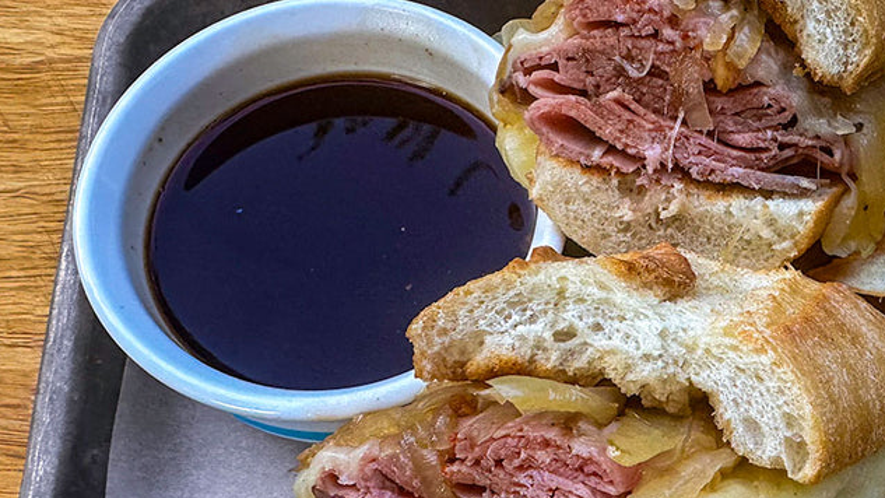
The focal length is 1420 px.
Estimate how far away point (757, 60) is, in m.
0.276
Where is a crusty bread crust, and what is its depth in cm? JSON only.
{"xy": [694, 349], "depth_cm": 24.4}
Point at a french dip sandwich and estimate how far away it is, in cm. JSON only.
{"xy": [622, 469], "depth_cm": 24.7}
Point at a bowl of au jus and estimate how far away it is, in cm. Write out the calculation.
Location: (299, 204)
Edges: (127, 350), (492, 41)
Size in the image = √((492 - 127)² + (350 - 41)²) = 478 px
Real size ≈ 10.1 cm
Distance = focal length · real size / size in the image = 1420 · 10.1 / 478 = 30.0 cm
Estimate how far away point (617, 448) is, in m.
0.246
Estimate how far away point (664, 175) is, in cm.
28.1
